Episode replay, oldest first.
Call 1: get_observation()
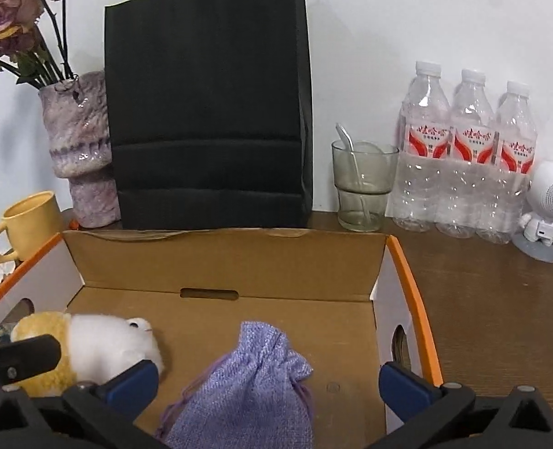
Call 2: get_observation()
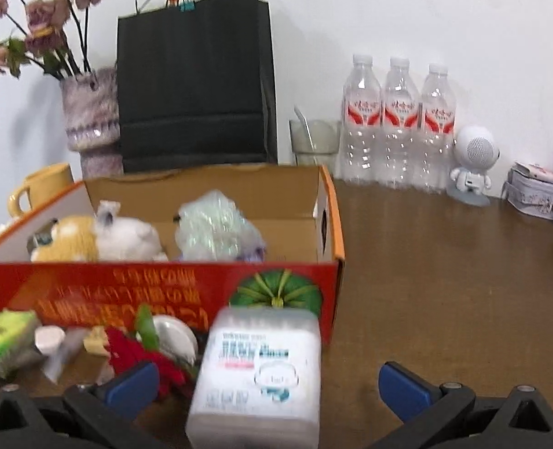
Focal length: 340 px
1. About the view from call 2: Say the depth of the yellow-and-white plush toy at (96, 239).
30.1 centimetres.
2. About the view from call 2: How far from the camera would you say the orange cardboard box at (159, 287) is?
20.7 centimetres.
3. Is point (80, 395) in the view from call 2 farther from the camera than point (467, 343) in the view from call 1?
No.
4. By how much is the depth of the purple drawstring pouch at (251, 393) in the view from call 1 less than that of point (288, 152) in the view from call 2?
42.4 centimetres.
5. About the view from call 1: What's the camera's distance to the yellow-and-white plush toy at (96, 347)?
19.4 centimetres.
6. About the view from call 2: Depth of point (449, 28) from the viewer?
46.3 centimetres.
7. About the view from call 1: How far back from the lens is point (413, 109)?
37.5 centimetres.
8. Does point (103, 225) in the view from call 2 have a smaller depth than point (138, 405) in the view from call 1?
No.
